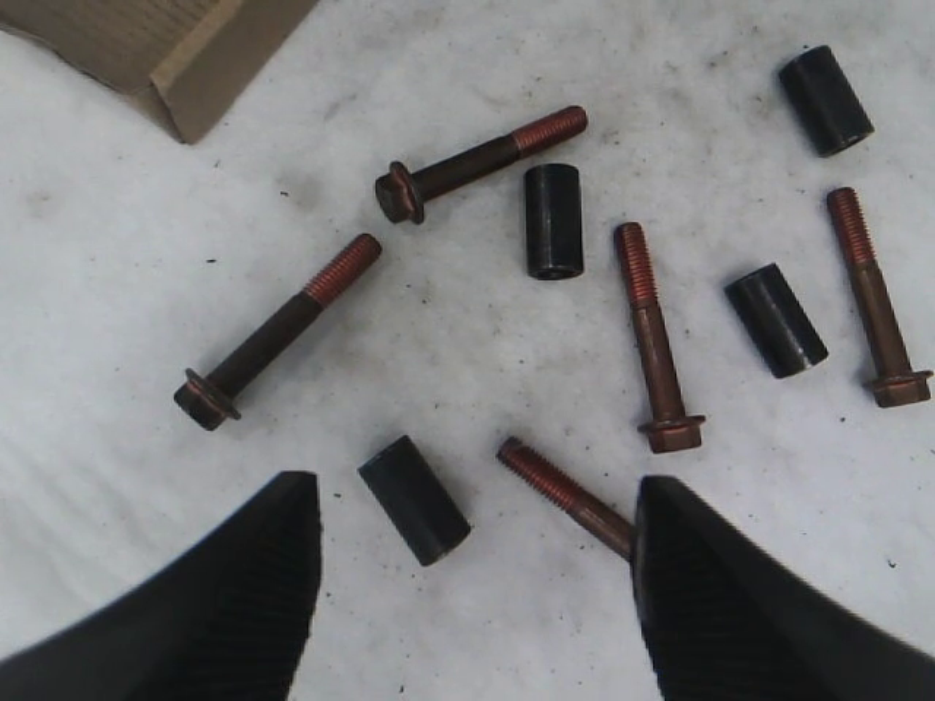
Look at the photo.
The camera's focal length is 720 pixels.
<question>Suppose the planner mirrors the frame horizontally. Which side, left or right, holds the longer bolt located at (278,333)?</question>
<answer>Right.</answer>
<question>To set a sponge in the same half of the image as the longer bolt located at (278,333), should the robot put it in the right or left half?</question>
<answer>Left.</answer>
